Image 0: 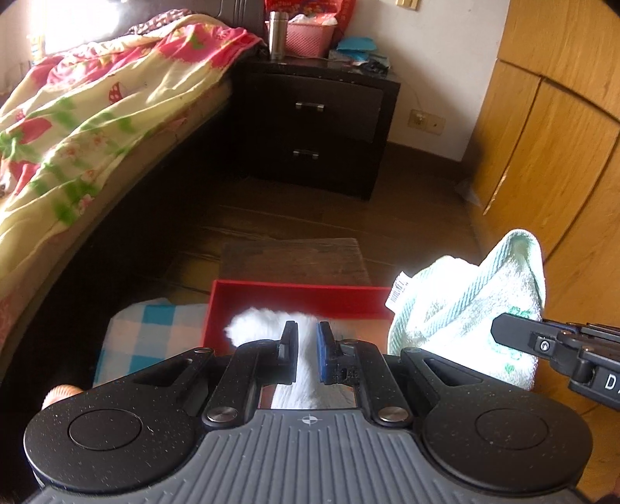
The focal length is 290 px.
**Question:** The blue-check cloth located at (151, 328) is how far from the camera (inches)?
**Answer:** About 15.3 inches

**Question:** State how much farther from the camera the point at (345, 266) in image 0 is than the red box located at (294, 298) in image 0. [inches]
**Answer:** About 5.1 inches

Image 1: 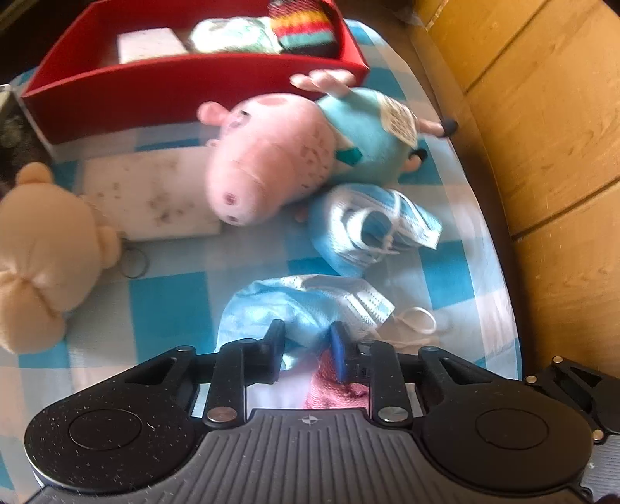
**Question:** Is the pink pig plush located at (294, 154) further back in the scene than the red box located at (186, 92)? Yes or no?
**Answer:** No

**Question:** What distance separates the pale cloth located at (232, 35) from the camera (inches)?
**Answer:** About 8.1 inches

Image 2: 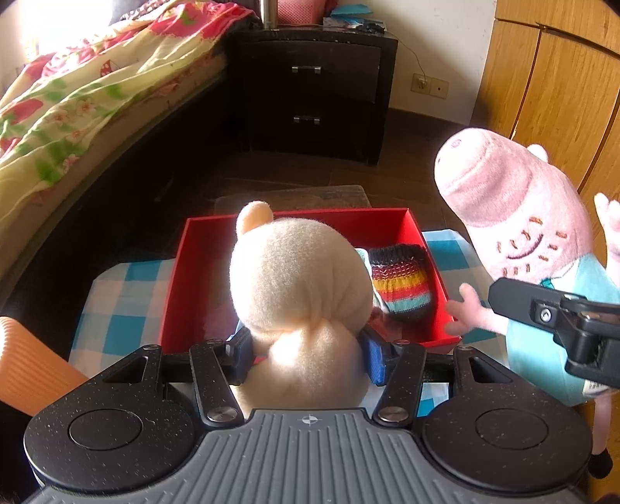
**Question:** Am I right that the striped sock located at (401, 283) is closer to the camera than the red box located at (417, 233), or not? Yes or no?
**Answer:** Yes

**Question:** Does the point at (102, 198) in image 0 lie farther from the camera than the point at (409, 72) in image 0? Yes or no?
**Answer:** No

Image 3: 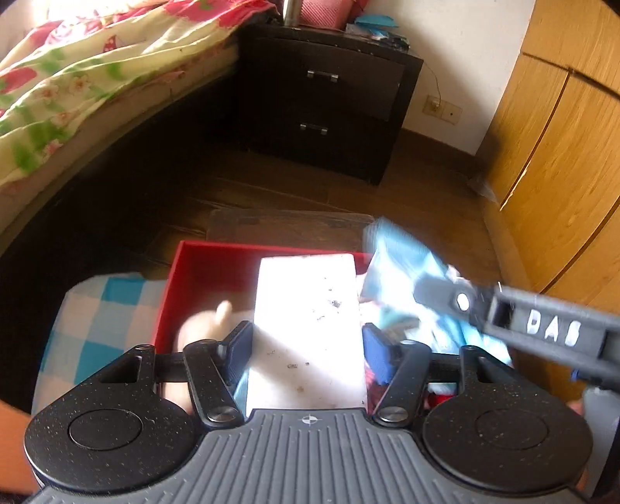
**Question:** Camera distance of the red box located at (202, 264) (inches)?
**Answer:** About 11.3 inches

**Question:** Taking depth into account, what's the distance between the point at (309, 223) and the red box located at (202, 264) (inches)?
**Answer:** About 7.9 inches

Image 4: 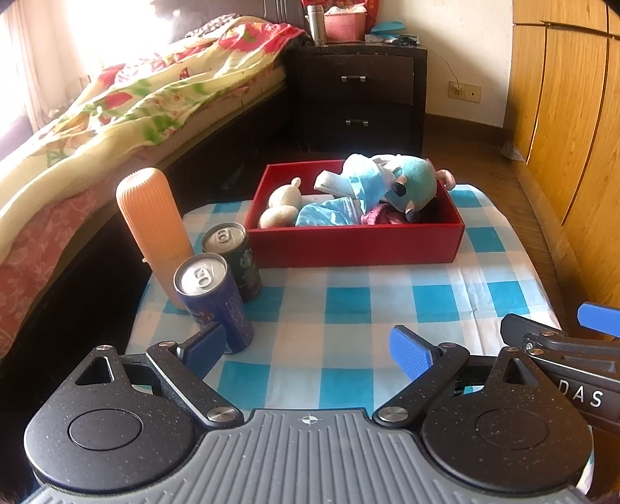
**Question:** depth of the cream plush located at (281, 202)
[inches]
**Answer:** About 15.1 inches

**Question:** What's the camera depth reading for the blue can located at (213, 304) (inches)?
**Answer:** About 9.7 inches

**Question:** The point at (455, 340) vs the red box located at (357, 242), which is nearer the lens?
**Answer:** The point at (455, 340)

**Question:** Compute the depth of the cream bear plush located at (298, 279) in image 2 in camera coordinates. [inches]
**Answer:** About 4.2 inches

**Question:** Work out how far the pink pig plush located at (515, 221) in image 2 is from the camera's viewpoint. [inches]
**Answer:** About 3.8 inches

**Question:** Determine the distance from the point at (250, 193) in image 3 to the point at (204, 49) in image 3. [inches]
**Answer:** About 18.0 inches

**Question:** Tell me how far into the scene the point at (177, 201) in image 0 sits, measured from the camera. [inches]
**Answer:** About 29.1 inches

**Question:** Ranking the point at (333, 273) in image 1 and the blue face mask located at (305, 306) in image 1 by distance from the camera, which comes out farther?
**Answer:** The point at (333, 273) in image 1

